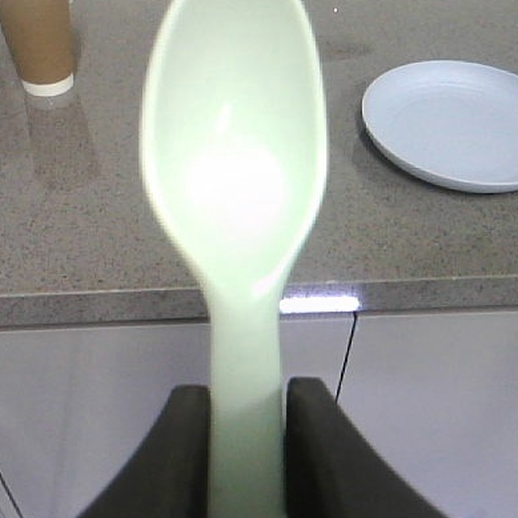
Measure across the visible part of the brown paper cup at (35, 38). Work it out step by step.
Physical span: about 6.7 cm
Edge pixels: (8, 42), (71, 35)
Span in the image = sqrt((71 - 8)^2 + (42 - 35)^2) = 63 px
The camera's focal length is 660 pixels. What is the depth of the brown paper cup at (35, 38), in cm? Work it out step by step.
Distance from the camera = focal length * physical span / span in the image = 660 * 6.7 / 63 = 70.2 cm
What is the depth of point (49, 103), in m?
0.752
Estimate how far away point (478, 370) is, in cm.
70.4
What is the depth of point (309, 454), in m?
0.094
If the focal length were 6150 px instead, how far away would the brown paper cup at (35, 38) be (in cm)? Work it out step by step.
Distance from the camera = focal length * physical span / span in the image = 6150 * 6.7 / 63 = 654.0 cm
